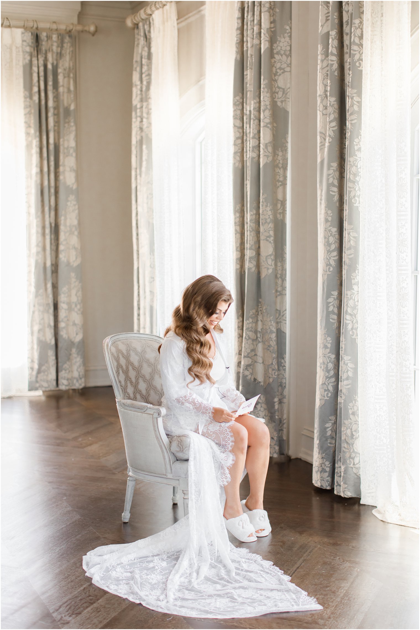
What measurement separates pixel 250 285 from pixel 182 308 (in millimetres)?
1164

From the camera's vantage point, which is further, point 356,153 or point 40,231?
point 40,231

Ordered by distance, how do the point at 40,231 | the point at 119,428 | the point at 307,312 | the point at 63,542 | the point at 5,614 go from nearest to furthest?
the point at 5,614
the point at 63,542
the point at 307,312
the point at 119,428
the point at 40,231

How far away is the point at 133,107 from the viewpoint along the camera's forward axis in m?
5.36

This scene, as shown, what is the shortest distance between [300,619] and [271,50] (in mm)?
3205

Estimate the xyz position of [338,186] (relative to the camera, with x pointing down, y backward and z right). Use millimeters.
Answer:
(-699, -3078, 697)

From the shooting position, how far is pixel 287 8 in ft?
11.7

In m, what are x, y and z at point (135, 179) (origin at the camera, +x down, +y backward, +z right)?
(-1.28, -5.35, -0.70)

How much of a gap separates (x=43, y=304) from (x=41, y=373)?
68 cm

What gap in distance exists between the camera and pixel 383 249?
9.30 feet

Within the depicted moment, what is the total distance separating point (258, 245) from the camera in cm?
375

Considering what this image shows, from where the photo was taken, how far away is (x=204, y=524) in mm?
2389

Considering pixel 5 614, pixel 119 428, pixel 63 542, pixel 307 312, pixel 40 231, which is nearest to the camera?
pixel 5 614

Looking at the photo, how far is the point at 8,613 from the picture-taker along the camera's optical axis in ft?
6.85

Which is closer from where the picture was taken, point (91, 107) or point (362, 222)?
point (362, 222)

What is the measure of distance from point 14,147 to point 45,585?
14.2ft

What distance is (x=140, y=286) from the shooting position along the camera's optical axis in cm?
532

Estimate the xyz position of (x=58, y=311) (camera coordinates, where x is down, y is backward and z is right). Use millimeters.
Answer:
(-33, -5641, -1511)

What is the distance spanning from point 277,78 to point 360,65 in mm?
845

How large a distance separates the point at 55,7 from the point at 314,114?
335cm

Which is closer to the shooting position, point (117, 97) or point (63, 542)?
point (63, 542)

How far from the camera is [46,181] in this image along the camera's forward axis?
5.48 m

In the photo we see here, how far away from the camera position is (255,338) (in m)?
3.76
